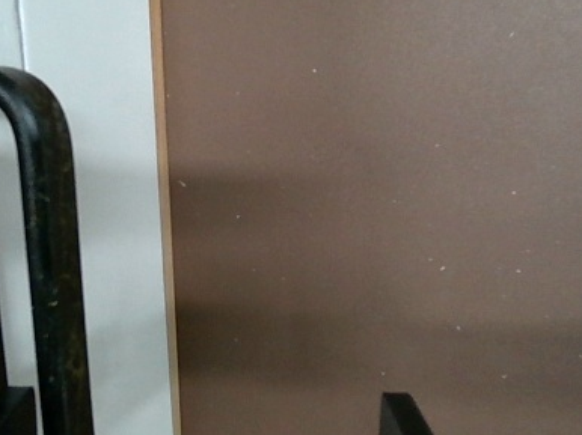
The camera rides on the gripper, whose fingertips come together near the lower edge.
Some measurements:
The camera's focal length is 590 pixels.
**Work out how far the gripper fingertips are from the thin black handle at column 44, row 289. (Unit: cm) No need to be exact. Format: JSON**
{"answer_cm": 7}

